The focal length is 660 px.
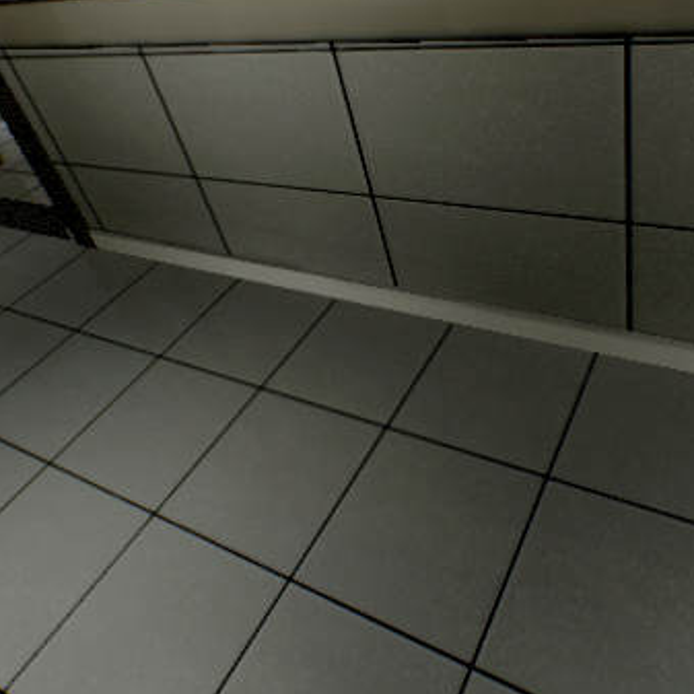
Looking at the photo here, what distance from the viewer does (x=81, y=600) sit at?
1911 millimetres

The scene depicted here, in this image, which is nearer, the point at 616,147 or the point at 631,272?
the point at 616,147

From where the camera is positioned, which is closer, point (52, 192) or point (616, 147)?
point (616, 147)

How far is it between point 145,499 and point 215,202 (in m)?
1.12

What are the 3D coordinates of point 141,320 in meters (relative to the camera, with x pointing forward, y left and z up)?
(2.79, 0.82, 0.13)

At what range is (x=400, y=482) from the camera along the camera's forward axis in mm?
1888

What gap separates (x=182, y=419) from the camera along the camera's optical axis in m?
2.30

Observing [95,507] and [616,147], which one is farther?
[95,507]

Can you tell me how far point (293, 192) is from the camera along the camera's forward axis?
230 cm

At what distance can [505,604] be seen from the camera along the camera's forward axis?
158 centimetres

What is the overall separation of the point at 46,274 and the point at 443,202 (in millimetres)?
2159

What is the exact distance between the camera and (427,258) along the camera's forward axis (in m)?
2.17

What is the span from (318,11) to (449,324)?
3.66 ft

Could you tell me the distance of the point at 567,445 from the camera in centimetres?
182

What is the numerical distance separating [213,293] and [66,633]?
134 centimetres

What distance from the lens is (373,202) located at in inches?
83.4

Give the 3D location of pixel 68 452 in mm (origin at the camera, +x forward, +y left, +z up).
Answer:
(2333, 897, -321)

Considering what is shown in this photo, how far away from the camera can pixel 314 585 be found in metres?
1.75

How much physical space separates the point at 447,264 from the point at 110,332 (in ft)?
4.74

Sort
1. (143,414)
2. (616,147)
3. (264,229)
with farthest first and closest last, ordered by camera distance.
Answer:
1. (264,229)
2. (143,414)
3. (616,147)

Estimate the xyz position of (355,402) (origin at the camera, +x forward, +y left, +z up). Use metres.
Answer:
(2.15, -0.04, -0.16)

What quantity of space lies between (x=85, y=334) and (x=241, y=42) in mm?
1454

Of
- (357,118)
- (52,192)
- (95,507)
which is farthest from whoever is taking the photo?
(52,192)
